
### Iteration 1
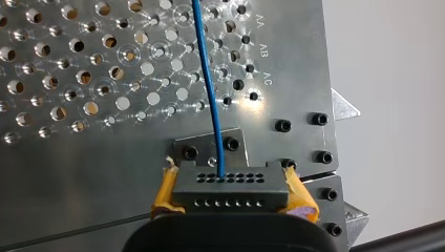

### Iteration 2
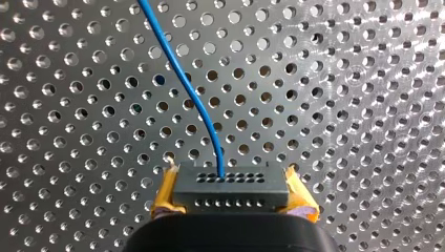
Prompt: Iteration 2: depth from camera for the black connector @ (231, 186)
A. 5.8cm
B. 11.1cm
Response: B.

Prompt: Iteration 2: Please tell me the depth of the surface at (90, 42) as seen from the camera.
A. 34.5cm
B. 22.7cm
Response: B.

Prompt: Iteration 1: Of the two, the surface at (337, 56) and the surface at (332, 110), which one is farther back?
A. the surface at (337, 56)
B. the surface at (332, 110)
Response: A.

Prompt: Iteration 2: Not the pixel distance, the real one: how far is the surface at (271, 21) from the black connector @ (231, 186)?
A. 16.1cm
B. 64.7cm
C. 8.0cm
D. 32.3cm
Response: A.

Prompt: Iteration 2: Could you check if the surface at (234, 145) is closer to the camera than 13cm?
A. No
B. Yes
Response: A.

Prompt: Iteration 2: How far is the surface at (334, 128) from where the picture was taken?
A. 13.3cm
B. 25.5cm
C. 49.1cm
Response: B.

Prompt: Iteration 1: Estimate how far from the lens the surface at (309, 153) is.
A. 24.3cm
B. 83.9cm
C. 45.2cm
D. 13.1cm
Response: A.

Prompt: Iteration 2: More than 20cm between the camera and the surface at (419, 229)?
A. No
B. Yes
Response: B.

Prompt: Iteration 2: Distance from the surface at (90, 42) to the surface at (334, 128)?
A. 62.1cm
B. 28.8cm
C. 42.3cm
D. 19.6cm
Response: D.

